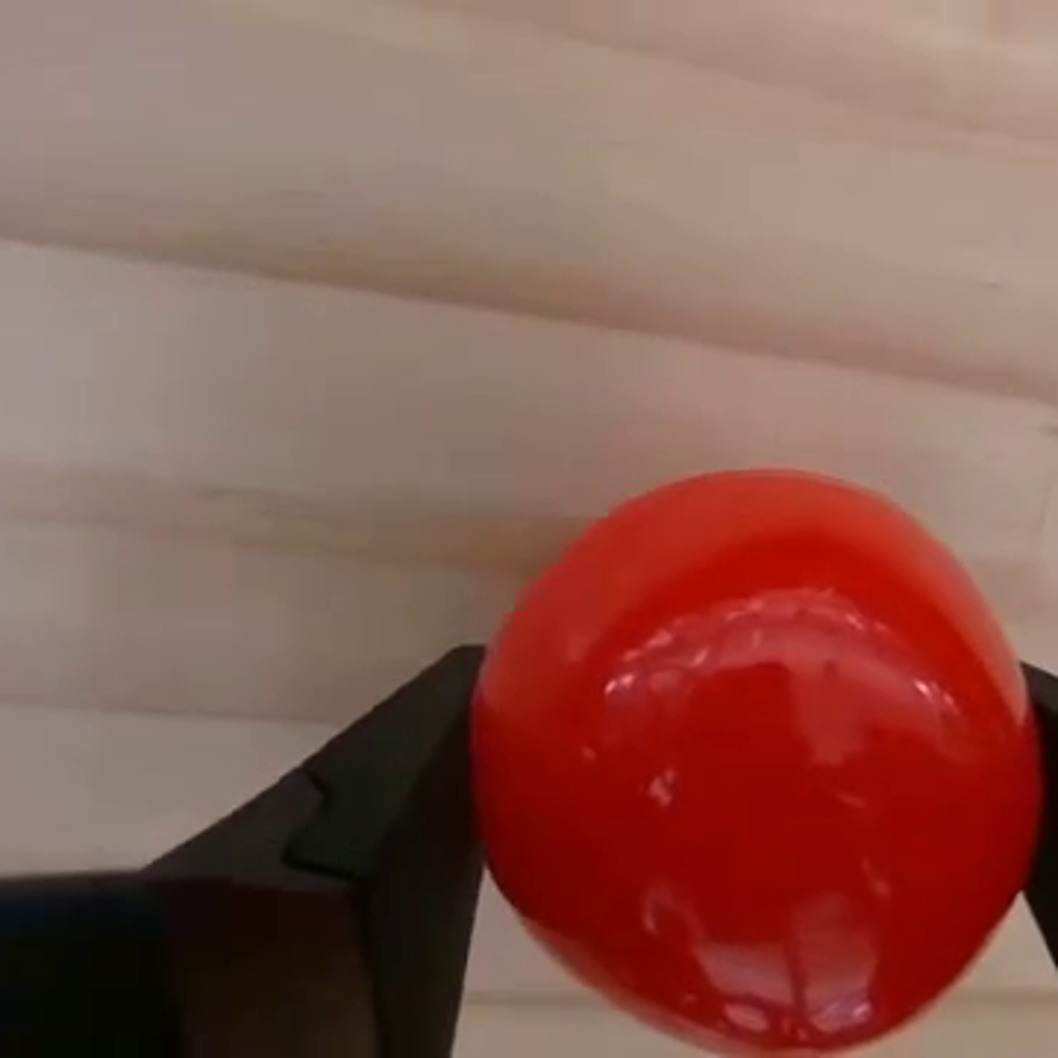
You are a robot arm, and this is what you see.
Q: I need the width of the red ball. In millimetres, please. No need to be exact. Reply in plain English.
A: Something like 51 mm.
